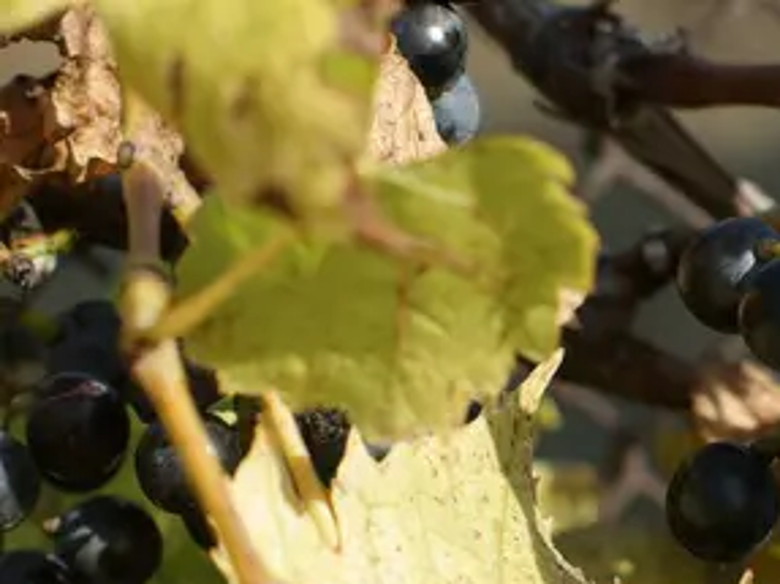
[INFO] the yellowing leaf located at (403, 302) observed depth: 0.347 m
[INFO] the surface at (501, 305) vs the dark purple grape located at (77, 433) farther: the dark purple grape located at (77, 433)
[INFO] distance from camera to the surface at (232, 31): 0.311 m
